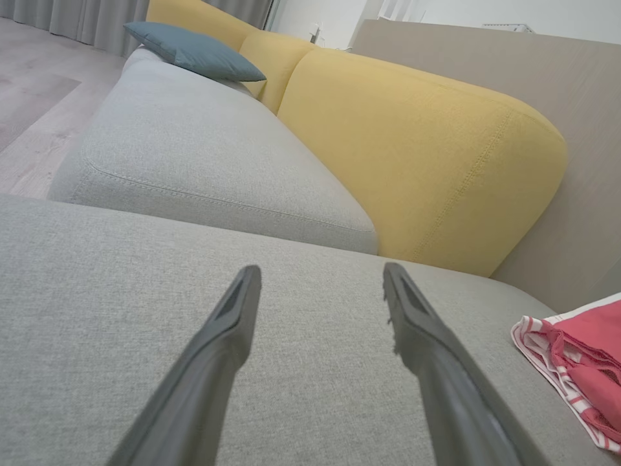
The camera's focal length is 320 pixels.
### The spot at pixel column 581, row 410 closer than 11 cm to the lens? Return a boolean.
false

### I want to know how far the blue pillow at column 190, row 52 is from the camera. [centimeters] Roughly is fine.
roughly 134 cm

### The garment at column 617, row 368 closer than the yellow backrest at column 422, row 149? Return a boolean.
true

